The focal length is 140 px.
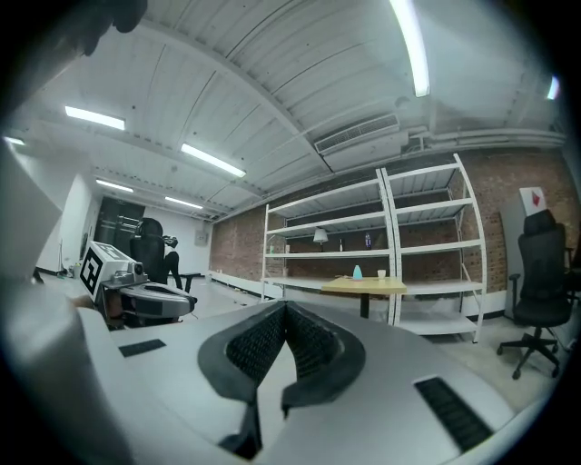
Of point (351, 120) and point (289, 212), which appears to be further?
point (289, 212)

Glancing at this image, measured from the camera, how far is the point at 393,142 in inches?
57.68

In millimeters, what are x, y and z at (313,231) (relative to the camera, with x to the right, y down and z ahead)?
(429, -28, 2235)

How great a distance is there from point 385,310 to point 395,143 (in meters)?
2.392

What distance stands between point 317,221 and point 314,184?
0.827 metres

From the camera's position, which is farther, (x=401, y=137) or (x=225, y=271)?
(x=225, y=271)

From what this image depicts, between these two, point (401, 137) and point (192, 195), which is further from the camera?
point (192, 195)

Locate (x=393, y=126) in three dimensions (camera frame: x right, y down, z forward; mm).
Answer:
(1375, -1380, 1246)

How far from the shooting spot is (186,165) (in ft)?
7.823

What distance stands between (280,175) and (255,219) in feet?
4.604

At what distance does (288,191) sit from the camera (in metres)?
3.137

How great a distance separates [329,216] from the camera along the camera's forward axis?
7.948 feet

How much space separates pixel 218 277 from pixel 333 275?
13.736ft

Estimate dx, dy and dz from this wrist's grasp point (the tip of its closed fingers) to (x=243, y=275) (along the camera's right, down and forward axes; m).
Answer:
(-1.233, 1.158, 3.585)

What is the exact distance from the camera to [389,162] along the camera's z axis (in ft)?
6.031

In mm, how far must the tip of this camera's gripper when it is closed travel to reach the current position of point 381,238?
2210

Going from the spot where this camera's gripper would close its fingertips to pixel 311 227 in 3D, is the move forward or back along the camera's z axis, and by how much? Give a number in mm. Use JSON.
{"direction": "forward", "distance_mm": 1815}

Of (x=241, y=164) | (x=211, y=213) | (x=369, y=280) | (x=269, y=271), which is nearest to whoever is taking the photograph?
(x=369, y=280)

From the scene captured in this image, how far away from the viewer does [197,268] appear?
16.428 ft

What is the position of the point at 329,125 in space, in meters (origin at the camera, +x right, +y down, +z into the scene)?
(0.641, -1.620, 1.718)

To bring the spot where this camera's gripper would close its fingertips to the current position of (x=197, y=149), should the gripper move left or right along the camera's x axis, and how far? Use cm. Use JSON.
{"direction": "left", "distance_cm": 131.2}

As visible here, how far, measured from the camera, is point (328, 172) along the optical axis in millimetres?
2460

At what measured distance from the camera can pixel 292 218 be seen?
9.667 ft

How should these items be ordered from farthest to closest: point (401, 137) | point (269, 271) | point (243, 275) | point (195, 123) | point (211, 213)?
point (211, 213)
point (243, 275)
point (269, 271)
point (195, 123)
point (401, 137)

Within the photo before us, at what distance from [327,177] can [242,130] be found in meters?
1.718

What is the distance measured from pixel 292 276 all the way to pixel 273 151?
2.349m

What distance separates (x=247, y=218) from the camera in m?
4.072
